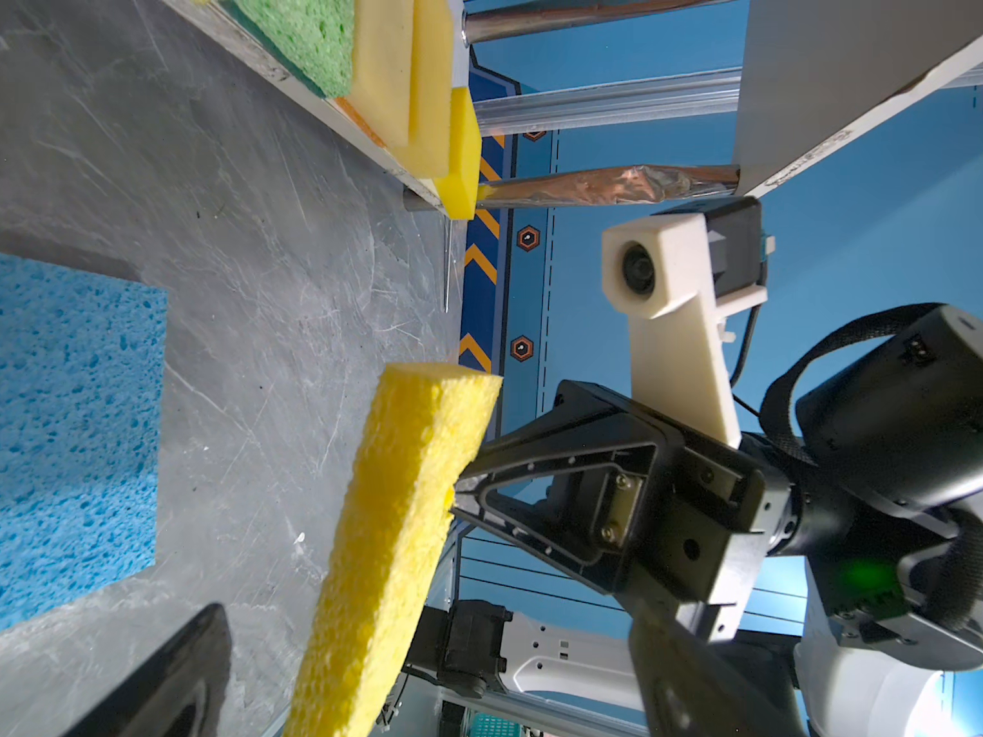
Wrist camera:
**Question:** If the blue sponge seen at (x=37, y=342) and the yellow sponge seen at (x=462, y=146) traded places in a tray, with the blue sponge seen at (x=37, y=342) moving to where the yellow sponge seen at (x=462, y=146) is, which way in the image would the blue sponge seen at (x=37, y=342) move, left or right?
1) right 2) left
**Answer:** 1)

**Question:** Counting items across the picture from one side, which side, left or right, should you count from for the yellow sponge seen at (x=462, y=146) to be counted after the blue sponge seen at (x=37, y=342)?
1) left 2) right
**Answer:** 1)

